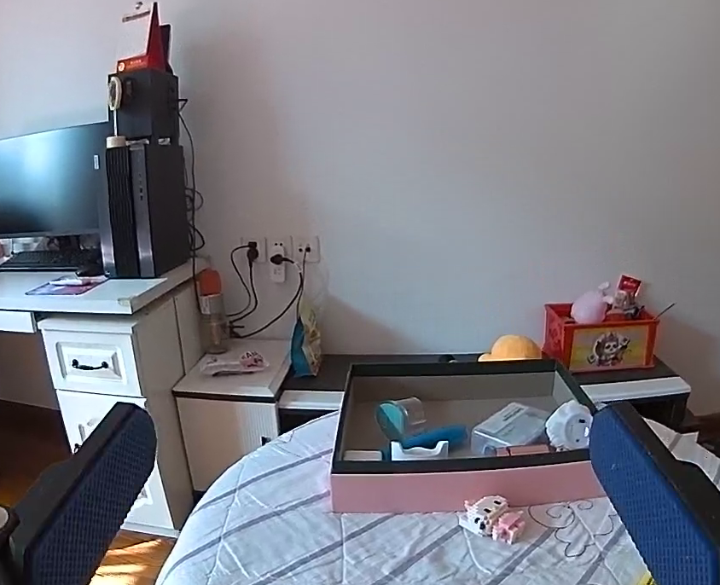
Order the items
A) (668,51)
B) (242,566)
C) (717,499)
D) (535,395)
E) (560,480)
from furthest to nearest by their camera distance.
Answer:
(668,51)
(535,395)
(560,480)
(242,566)
(717,499)

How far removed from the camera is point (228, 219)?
1.662m

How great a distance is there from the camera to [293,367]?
1603 mm

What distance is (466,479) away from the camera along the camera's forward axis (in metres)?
0.459

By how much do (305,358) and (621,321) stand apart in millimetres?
960

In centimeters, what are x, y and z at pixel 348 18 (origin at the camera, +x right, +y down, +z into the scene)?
(-3.9, -85.8, 149.2)

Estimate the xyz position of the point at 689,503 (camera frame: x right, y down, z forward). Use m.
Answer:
(0.054, 0.036, 0.070)

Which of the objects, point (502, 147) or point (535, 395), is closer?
point (535, 395)

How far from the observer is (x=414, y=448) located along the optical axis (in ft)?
1.655

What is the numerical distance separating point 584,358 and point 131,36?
1.659 meters

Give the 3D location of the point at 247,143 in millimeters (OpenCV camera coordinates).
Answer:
(-359, -470, 1601)

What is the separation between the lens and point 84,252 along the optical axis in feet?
5.254

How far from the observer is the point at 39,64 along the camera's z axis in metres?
1.588

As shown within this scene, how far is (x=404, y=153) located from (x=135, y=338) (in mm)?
955

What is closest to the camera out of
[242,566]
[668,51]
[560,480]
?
[242,566]

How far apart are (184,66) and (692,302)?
1.949 meters

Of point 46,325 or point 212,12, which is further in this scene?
point 212,12

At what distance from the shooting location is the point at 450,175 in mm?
1585

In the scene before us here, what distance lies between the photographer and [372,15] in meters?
1.486

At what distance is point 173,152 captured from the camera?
147.4 centimetres

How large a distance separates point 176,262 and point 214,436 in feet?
1.730

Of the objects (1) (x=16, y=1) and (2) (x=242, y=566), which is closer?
(2) (x=242, y=566)

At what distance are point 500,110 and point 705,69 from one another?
0.809 m
